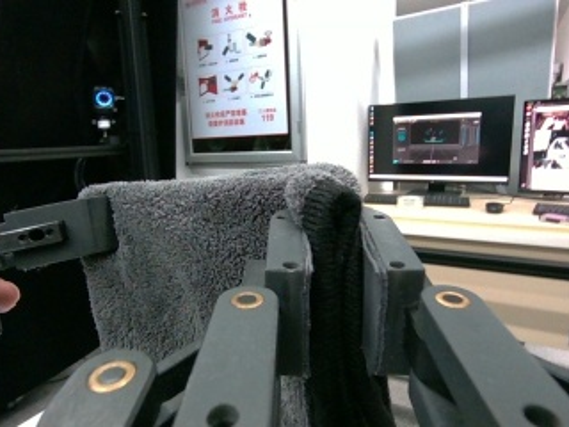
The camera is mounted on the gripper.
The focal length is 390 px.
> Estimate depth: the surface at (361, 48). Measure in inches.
Estimated at 70.6 inches.
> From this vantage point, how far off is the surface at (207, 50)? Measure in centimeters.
Roughly 167.4 centimeters from the viewpoint.
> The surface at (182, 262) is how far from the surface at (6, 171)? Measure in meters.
I get 1.458 meters.
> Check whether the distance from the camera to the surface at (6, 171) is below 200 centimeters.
Yep
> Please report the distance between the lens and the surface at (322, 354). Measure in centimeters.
8.9 centimeters or so.
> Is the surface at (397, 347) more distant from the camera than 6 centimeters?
Yep
